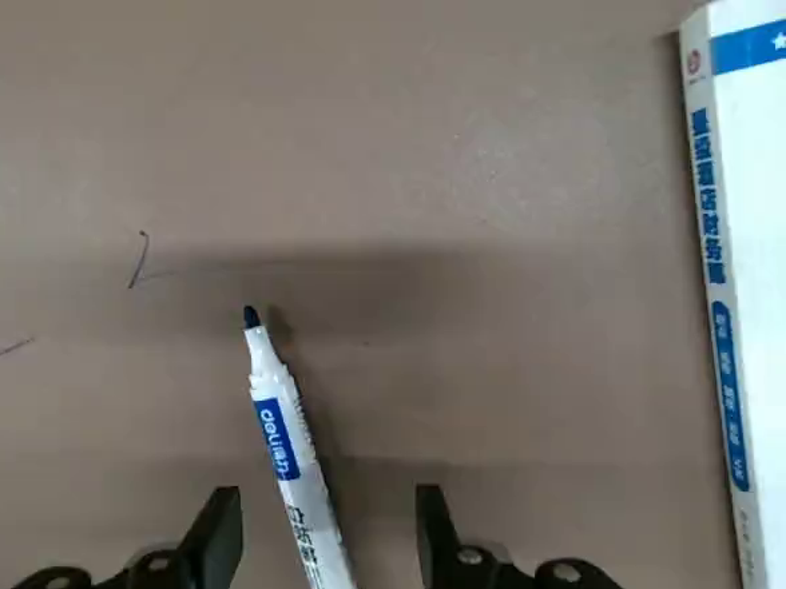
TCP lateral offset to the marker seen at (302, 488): 1.0 cm left
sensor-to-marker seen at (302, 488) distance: 17.0 cm
